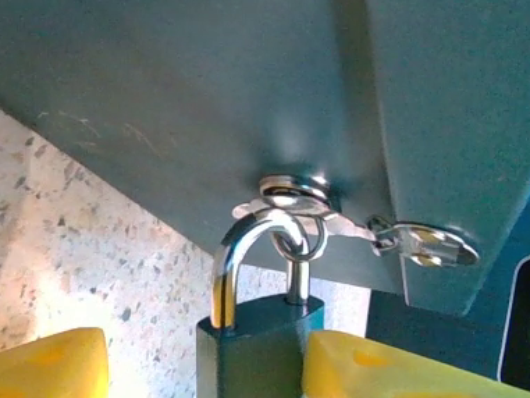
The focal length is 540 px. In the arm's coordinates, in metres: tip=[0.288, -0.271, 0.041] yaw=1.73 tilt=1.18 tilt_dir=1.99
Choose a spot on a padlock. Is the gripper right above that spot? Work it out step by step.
Padlock: pixel (251, 345)
Where the gripper would land: (204, 356)
Offset right in the image ~ -0.001 m
Offset up in the image ~ 0.005 m
Image right, in the arm's axes = (cos(yaw), sin(yaw)) = (cos(1.73), sin(1.73)) = (-0.159, 0.987)
Image up, in the arm's axes = (-sin(yaw), cos(yaw)) = (-0.987, -0.159)
Move = offset right * image right + offset up * image up = -0.001 * (-0.159, 0.987) + 0.005 * (-0.987, -0.159) = (-0.005, -0.002) m
Goal = tip + move = (0.288, -0.271) + (-0.005, -0.002) = (0.283, -0.273) m
Length of the move = sqrt((-0.005)**2 + (-0.002)**2) = 0.005 m
Lined up (within 0.02 m)? 0.005 < 0.02, so yes
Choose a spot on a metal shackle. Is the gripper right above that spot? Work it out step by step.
Metal shackle: pixel (248, 228)
Where the gripper would land: (204, 356)
Offset right in the image ~ 0.003 m
Offset up in the image ~ 0.023 m
Image right, in the arm's axes = (cos(yaw), sin(yaw)) = (cos(1.73), sin(1.73)) = (-0.159, 0.987)
Image up, in the arm's axes = (-sin(yaw), cos(yaw)) = (-0.987, -0.159)
Move = offset right * image right + offset up * image up = 0.003 * (-0.159, 0.987) + 0.023 * (-0.987, -0.159) = (-0.023, -0.001) m
Goal = tip + move = (0.288, -0.271) + (-0.023, -0.001) = (0.265, -0.272) m
Length of the move = sqrt((-0.023)**2 + (-0.001)**2) = 0.023 m
Lined up (within 0.02 m)? 0.023 >= 0.02, so no
